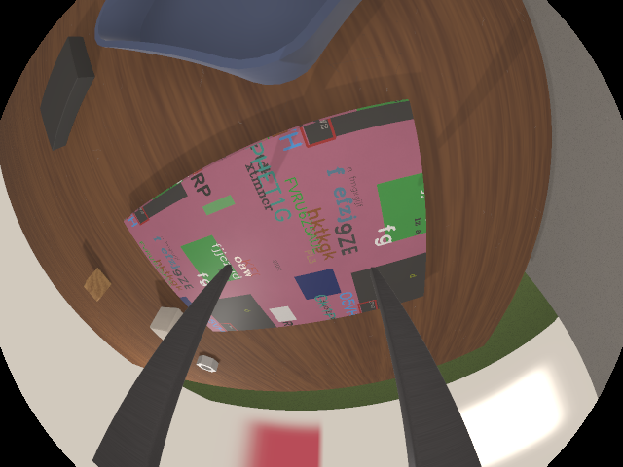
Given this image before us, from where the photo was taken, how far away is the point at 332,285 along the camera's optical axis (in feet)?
0.481

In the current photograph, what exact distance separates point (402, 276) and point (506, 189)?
11.6cm

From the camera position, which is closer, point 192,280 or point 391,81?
point 391,81

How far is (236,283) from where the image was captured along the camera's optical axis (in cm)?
15.0

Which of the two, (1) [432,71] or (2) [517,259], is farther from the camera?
(2) [517,259]

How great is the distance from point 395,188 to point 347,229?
0.037 m

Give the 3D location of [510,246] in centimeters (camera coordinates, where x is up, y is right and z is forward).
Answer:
(-1.3, 20.1, 13.9)

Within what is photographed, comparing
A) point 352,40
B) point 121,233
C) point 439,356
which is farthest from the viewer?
point 439,356

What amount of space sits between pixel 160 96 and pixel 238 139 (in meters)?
0.068

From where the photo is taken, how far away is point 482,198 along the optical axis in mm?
117

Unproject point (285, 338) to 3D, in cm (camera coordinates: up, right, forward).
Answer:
(-11.9, -2.9, 21.2)

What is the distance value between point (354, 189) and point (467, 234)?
10.9 cm

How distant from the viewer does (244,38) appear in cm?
7.0

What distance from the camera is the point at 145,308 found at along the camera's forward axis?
0.211 metres

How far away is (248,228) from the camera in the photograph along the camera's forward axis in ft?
0.403

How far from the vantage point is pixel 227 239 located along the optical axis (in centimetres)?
12.8

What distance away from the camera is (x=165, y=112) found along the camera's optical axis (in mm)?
92

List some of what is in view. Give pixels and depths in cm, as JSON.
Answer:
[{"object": "nut", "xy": [207, 362], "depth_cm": 26.2}, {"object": "book", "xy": [297, 222], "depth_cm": 12.0}, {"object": "block", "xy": [165, 321], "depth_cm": 17.9}, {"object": "cube", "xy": [96, 284], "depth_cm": 16.6}]
